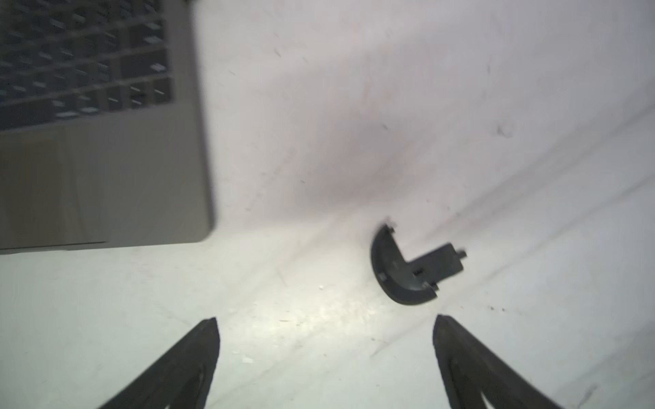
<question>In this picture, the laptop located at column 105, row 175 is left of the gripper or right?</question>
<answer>left</answer>
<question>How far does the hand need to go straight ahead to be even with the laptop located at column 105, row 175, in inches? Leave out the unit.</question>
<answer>4.0</answer>
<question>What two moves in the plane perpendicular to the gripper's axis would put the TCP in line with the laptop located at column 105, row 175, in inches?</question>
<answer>6.6 left and 1.0 up</answer>
